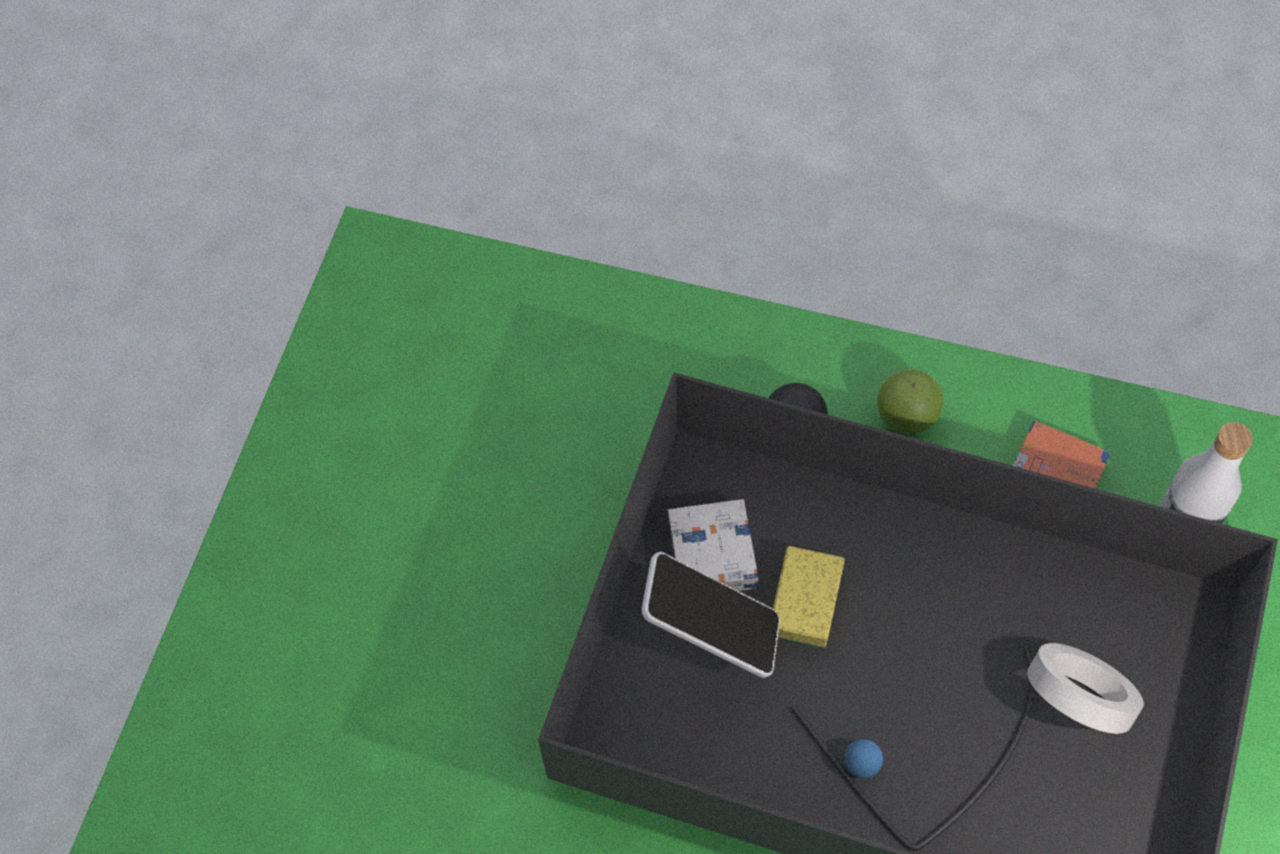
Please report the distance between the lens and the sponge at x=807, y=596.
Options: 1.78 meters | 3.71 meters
1.78 meters
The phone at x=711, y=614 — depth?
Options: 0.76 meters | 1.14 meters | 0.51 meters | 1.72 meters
1.72 meters
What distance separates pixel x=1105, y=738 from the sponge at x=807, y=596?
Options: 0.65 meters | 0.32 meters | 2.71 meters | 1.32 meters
0.32 meters
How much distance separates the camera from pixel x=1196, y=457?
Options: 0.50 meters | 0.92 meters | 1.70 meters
1.70 meters
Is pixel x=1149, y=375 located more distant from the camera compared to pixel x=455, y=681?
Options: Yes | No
Yes
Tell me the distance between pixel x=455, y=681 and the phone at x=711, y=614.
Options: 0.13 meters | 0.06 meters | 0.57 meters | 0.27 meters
0.27 meters
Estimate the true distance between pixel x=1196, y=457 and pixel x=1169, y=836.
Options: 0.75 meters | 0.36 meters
0.36 meters
